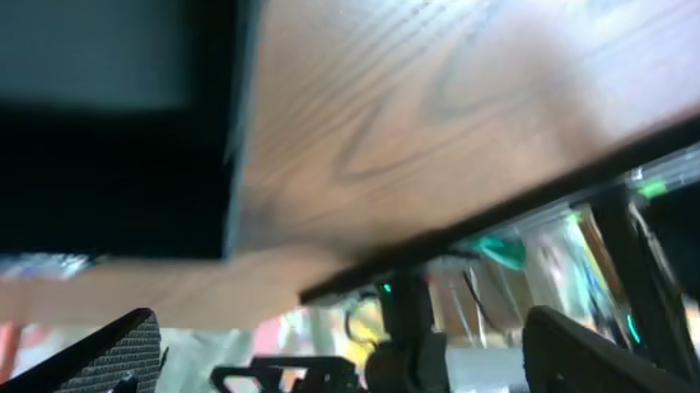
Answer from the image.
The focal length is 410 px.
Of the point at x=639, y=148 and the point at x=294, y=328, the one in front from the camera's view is the point at x=639, y=148.
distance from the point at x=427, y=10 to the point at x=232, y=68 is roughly 9.7 centimeters
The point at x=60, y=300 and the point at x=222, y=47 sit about 57.4 centimeters from each other.
